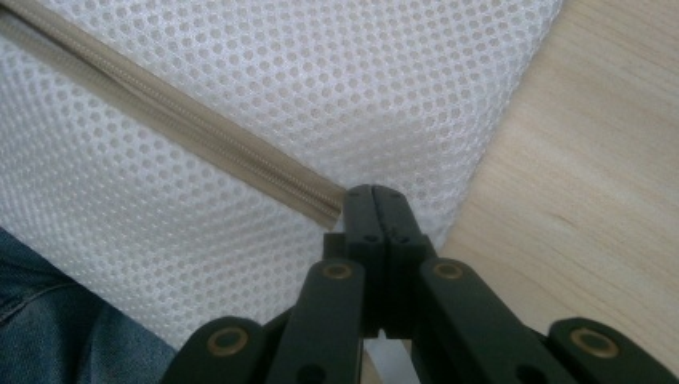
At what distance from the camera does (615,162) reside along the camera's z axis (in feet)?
0.347

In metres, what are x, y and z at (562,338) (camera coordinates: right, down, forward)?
(0.033, 0.022, 0.051)

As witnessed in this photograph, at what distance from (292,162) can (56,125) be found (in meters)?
0.082

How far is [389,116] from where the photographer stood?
0.099 m

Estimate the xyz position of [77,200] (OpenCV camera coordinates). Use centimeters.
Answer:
(-9.0, 0.3, 11.9)

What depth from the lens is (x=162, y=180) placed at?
4.45 inches

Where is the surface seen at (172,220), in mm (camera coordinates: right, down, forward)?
(-48, 8, 99)

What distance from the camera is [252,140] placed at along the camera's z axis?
10.8cm

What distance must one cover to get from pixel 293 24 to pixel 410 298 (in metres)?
0.093

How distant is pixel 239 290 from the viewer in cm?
9.8

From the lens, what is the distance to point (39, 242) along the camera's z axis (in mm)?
120

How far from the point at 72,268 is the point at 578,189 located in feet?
0.557

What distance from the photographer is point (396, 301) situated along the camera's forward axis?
70 millimetres

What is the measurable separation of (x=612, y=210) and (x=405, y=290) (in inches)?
3.17

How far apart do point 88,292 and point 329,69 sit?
0.734 feet

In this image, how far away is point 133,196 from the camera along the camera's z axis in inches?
4.53

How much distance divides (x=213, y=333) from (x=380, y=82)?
2.97 inches

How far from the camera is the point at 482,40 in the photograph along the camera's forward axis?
0.101 m
